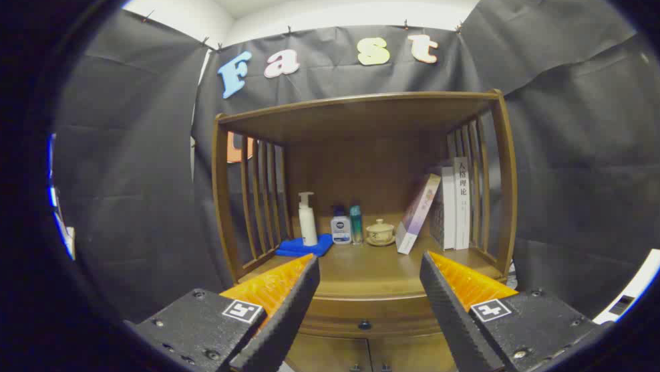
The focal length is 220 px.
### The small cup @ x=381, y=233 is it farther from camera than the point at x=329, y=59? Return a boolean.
False

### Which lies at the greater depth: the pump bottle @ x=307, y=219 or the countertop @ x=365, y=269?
Farther: the pump bottle

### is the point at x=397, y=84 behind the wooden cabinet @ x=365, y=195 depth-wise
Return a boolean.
True

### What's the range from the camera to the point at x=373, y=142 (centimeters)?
65.8cm from the camera.

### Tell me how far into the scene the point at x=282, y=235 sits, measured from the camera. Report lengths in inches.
About 26.4in.

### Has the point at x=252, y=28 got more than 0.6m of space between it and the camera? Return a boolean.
True

